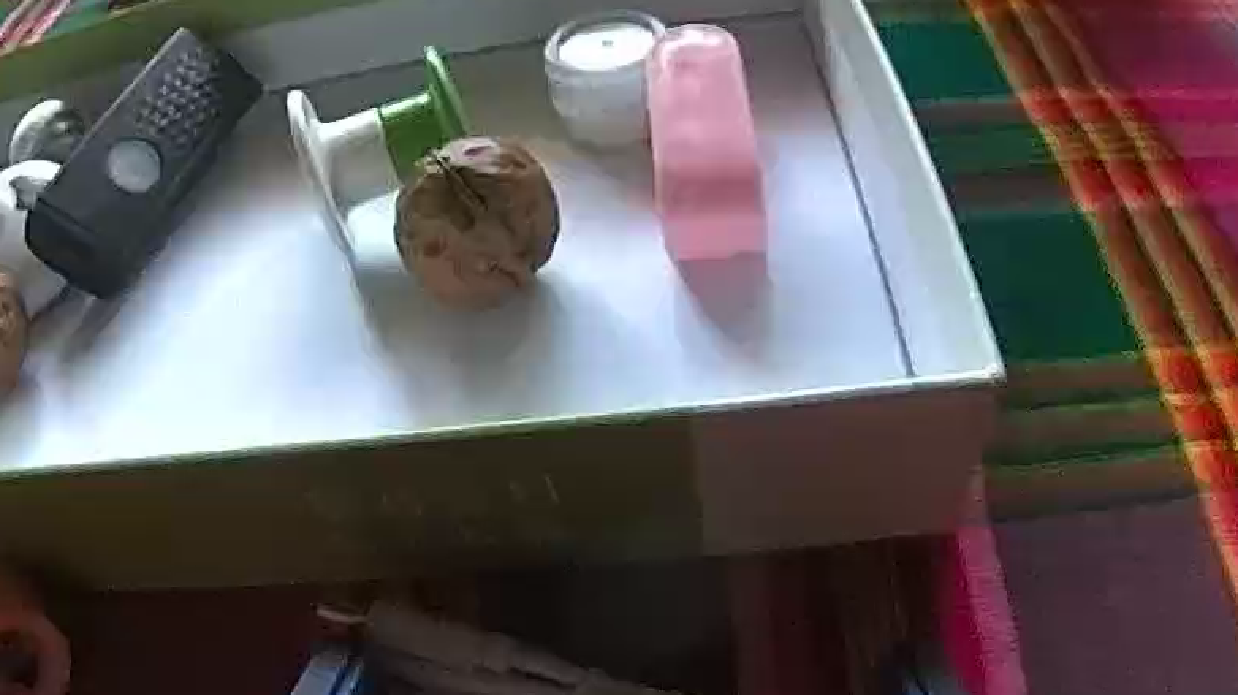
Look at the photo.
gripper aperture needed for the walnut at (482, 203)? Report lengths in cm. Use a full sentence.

To grasp the walnut at (482, 203), the gripper must open about 2.7 cm.

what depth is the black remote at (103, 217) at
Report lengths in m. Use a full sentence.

The depth of the black remote at (103, 217) is 0.181 m.

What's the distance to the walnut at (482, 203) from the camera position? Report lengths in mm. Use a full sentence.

The range from the camera to the walnut at (482, 203) is 153 mm.

